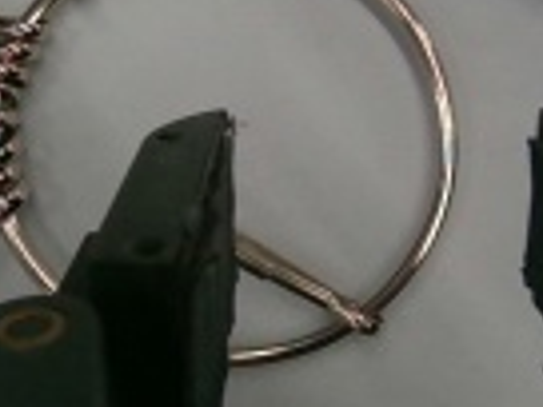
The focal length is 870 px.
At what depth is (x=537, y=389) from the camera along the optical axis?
0.549ft

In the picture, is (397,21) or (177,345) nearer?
(177,345)

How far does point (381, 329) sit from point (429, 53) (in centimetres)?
5.4

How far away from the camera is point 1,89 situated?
0.167 metres

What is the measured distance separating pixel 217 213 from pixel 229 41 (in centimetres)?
8.6

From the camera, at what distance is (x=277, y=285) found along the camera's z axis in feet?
0.552

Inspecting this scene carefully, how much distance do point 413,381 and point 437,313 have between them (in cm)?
1.4

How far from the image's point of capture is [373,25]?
0.557 feet

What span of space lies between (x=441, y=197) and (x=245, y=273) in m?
0.040

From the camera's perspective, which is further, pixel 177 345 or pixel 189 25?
pixel 189 25

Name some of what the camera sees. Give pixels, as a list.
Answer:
- key ring (325,141)

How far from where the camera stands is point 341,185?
0.169 metres

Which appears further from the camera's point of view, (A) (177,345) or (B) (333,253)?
(B) (333,253)

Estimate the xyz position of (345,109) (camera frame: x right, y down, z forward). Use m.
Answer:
(0.015, -0.019, 0.170)

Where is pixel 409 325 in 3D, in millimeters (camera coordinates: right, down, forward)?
(27, 23, 169)

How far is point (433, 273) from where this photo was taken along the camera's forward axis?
0.553 ft

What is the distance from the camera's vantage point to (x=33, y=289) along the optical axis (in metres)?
0.174

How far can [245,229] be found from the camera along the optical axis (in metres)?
0.170
